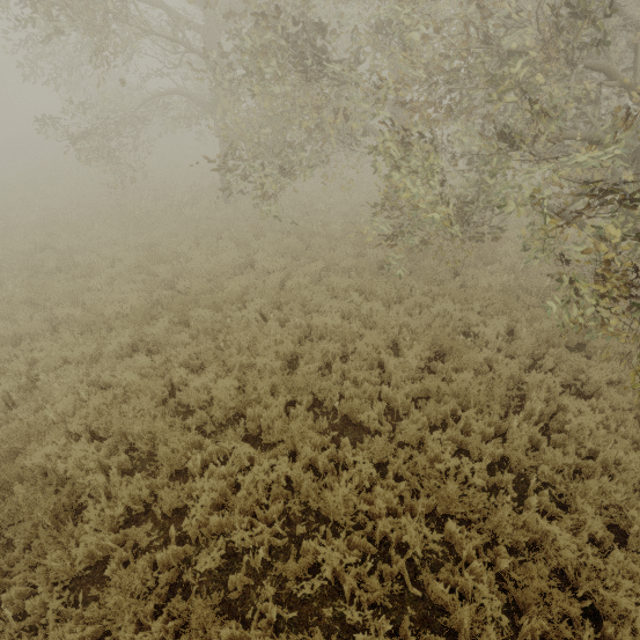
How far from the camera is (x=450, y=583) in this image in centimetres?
451

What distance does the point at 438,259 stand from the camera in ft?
35.2

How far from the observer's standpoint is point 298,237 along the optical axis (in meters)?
13.0

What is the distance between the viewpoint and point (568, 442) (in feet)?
19.4

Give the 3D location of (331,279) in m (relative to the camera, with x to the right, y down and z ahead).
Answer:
(0.29, -1.05, 9.40)

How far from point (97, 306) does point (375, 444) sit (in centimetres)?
705

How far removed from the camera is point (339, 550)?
4581mm

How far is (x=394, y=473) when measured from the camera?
5669mm

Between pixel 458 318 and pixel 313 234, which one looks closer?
pixel 458 318

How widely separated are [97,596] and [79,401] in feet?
11.8

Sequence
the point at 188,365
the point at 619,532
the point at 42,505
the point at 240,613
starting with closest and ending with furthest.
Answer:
the point at 240,613 < the point at 42,505 < the point at 619,532 < the point at 188,365

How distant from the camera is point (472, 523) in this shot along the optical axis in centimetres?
505

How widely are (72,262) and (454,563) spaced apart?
39.3 ft

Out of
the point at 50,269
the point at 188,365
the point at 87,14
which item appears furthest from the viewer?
the point at 50,269

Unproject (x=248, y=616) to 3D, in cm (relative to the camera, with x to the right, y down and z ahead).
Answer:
(-83, 339, 436)

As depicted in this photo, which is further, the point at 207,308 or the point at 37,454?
the point at 207,308

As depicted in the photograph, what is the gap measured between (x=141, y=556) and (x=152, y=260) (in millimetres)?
7889

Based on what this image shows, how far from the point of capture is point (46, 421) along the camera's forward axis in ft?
21.0

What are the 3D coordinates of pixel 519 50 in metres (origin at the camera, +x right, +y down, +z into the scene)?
(3.24, -4.39, 5.92)

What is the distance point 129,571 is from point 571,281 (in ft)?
23.4

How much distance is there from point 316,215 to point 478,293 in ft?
21.7

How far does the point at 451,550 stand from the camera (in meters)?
4.93
